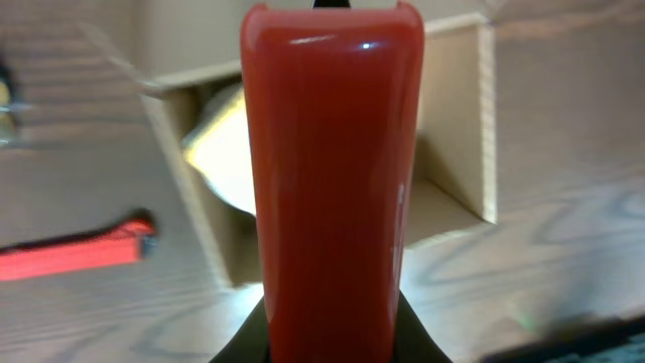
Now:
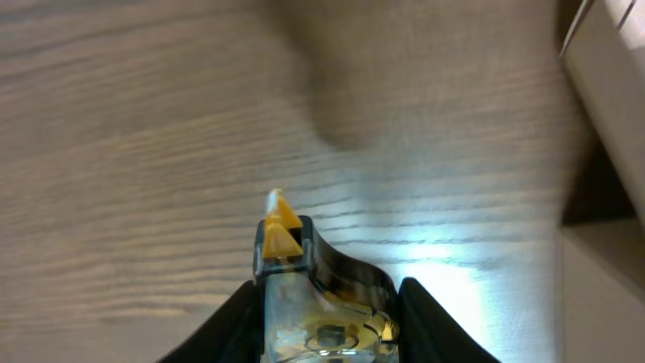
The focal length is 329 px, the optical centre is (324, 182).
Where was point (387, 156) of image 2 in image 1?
[28, 19]
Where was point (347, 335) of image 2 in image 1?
moved
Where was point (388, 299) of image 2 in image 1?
on the gripper
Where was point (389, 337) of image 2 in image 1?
moved
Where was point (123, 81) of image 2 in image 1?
out of view
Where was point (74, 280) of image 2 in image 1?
out of view
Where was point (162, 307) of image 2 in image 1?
out of view
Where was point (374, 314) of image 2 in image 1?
moved
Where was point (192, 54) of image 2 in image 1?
out of view
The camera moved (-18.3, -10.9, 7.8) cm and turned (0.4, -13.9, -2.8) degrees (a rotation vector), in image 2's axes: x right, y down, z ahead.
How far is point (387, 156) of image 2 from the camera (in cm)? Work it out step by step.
Match in image 1: (28, 19)
Lens distortion: small
Corrected for the turn = (28, 19) rotated by (-0.4, 13.9, 2.8) degrees = (156, 37)
Shift in x = 156 - 387 = -231 px
Pixels from centre = 156 - 324 = -168 px
Depth = (focal length × move right - pixels from centre × move ahead) / shift = (329 × (-18.3) - (-168) × 7.8) / (-231) = (-6020.7 - (-1310.4)) / (-231) = -4710.3 / (-231) = 20.4 cm
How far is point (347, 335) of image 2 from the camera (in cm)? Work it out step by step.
Match in image 1: it moved, so can't triangulate
Estimated depth ≈ 8.2 cm
